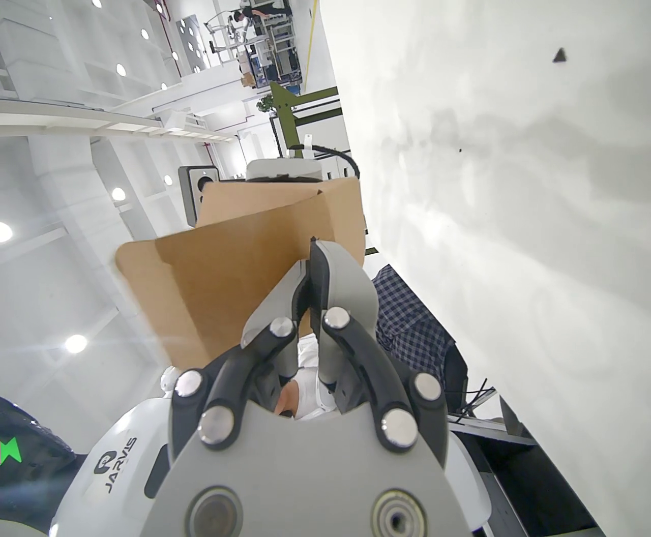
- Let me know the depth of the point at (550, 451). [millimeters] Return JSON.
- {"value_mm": 196}
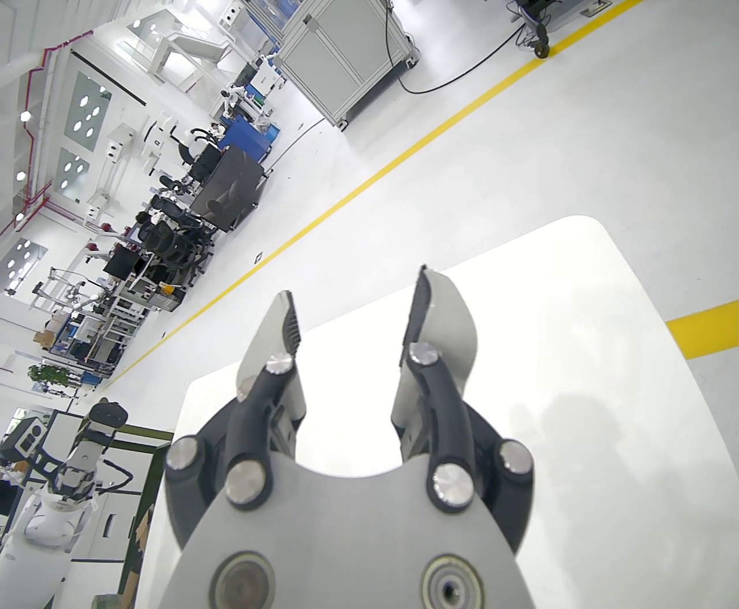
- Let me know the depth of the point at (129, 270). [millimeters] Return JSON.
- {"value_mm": 3146}
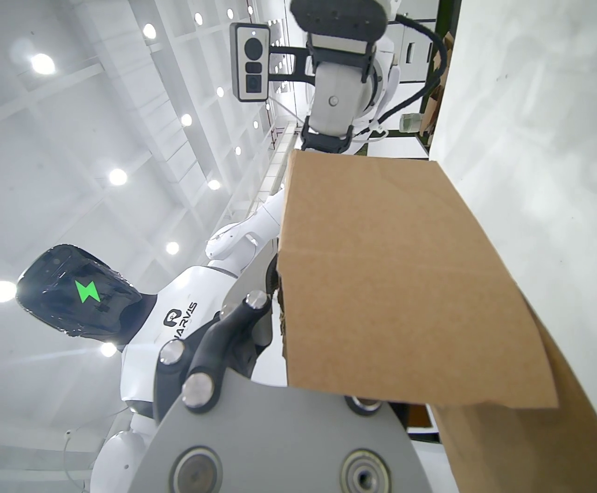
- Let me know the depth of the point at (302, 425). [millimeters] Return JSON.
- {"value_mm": 51}
